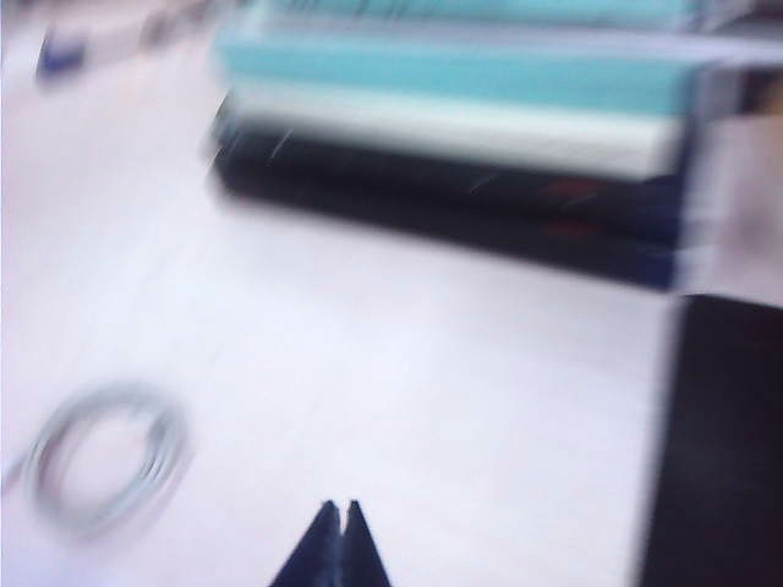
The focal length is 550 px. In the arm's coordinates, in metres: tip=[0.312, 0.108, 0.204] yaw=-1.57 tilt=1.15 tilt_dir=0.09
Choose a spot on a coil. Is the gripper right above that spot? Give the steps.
Coil: at (105, 457)
Where the gripper would land: below the picture
Offset right in the picture ≈ -0.185 m
Offset up in the picture ≈ 0.068 m
Picture right, in the arm's axes = (cos(yaw), sin(yaw)) = (cos(-1.57), sin(-1.57)) = (0.001, -1.000)
Picture up, in the arm's axes = (-sin(yaw), cos(yaw)) = (1.000, 0.001)
Move = offset right × picture right + offset up × picture up = -0.185 × (0.001, -1.000) + 0.068 × (1.000, 0.001) = (0.068, 0.185) m
Goal = tip + move = (0.312, 0.108) + (0.068, 0.185) = (0.380, 0.293) m
Length of the move = √(0.068² + 0.185²) = 0.197 m
Lined up (within 0.02 m)? 0.197 ≥ 0.02, so no
